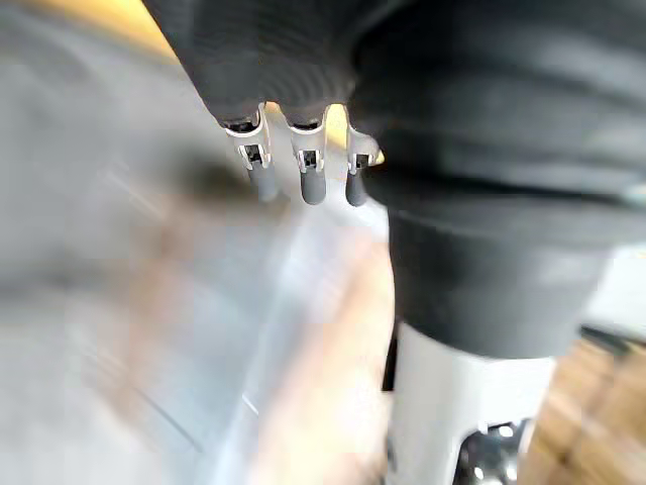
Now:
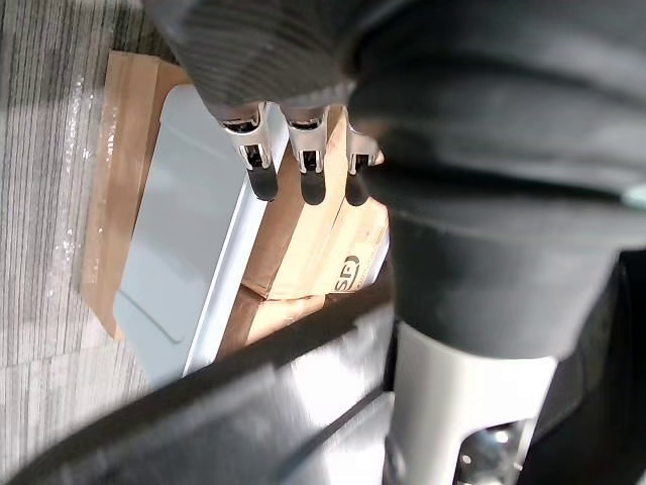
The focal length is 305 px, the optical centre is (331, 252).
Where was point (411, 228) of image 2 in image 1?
on the gripper
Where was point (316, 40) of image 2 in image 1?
on the gripper
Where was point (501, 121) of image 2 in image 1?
on the gripper
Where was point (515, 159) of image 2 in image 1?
on the gripper
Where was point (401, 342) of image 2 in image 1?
on the gripper
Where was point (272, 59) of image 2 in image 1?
on the gripper
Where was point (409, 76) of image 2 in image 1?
on the gripper
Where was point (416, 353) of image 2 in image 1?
on the gripper
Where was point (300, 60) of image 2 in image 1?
on the gripper
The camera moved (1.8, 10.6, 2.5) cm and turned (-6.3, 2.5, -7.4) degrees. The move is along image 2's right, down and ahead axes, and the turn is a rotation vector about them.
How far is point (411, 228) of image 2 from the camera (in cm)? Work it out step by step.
Same point in image 1: it moves with the camera, so can't triangulate
Estimated depth ≈ 6.1 cm
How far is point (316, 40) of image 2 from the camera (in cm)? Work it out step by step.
Same point in image 1: it moves with the camera, so can't triangulate
Estimated depth ≈ 6.2 cm
